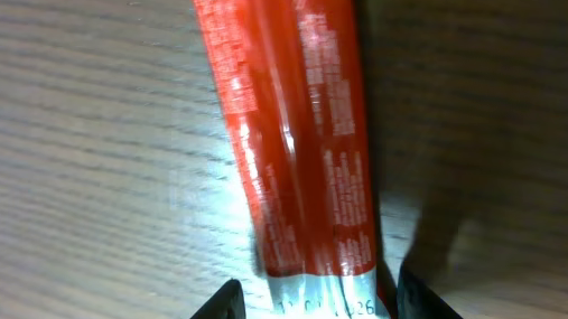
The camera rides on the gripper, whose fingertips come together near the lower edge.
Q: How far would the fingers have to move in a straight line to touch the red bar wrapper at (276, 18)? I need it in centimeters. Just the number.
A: 7.0
